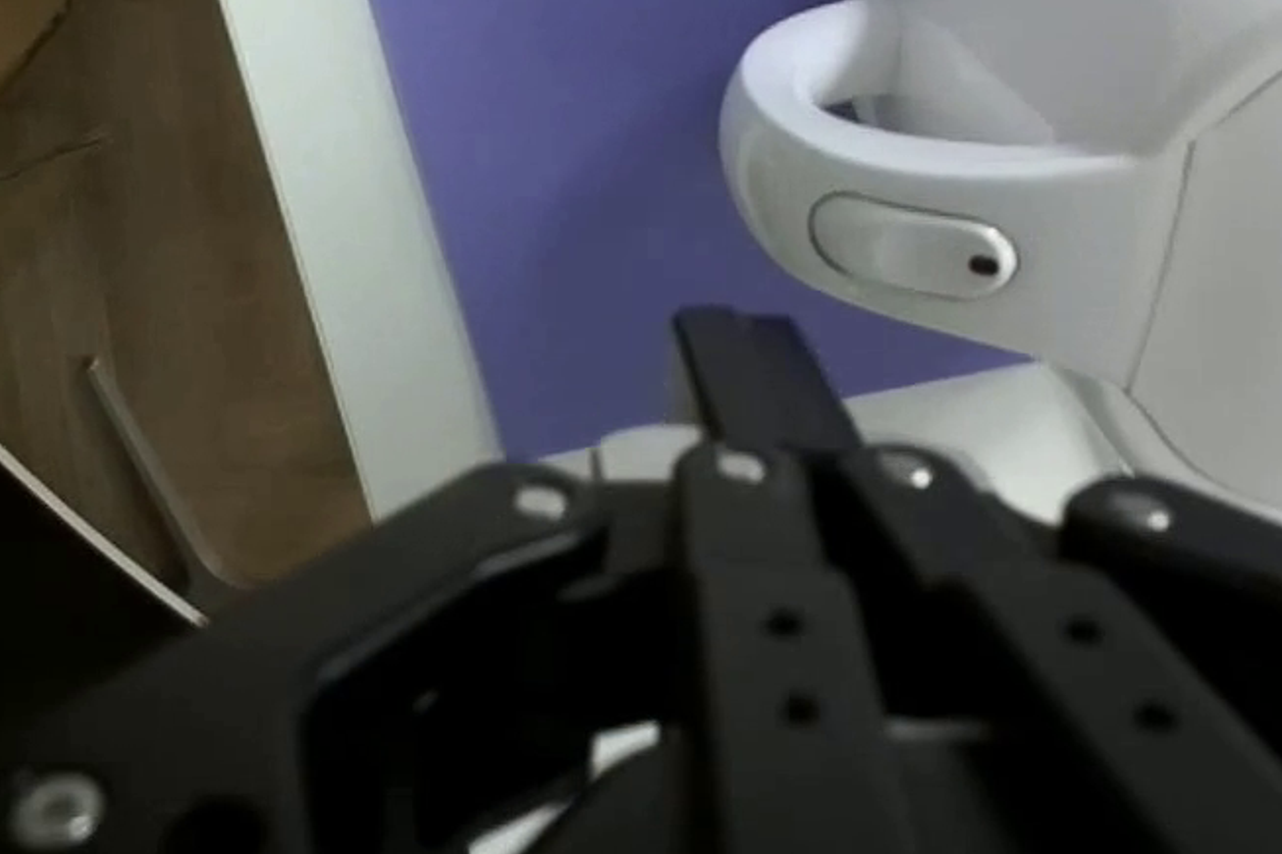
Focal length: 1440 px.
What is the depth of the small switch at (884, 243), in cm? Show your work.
Real size: about 3.8 cm
Edge pixels: (811, 229), (1015, 270)
Apparent size = sqrt((1015 - 811)^2 + (270 - 229)^2) = 208 px
Depth = focal length * real size / apparent size = 1440 * 3.8 / 208 = 26.3 cm
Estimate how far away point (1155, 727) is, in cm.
8.8
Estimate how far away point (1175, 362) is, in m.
0.272
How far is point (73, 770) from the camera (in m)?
0.088
